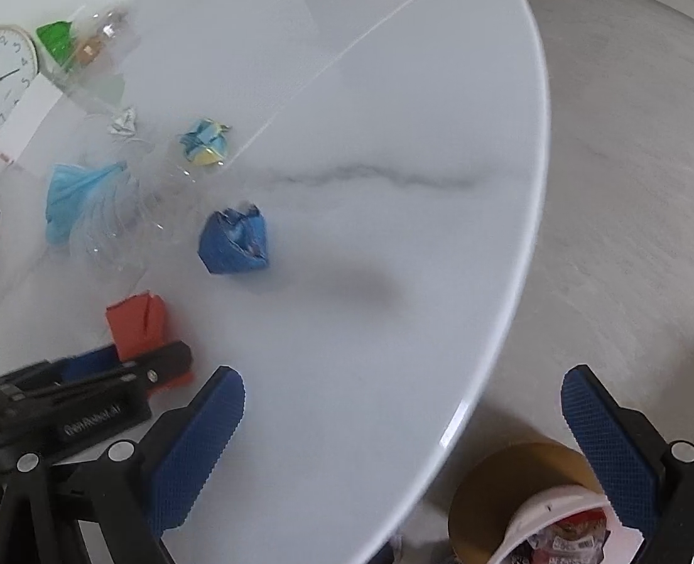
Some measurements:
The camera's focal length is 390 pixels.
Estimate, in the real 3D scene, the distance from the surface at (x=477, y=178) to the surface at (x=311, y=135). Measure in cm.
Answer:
~11.7 centimeters
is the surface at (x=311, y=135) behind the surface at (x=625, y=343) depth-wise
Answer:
No
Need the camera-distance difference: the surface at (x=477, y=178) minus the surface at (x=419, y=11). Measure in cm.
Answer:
That's about -6.5 centimeters.
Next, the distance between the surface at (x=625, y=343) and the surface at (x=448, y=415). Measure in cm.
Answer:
Somewhere around 82.8 centimeters.
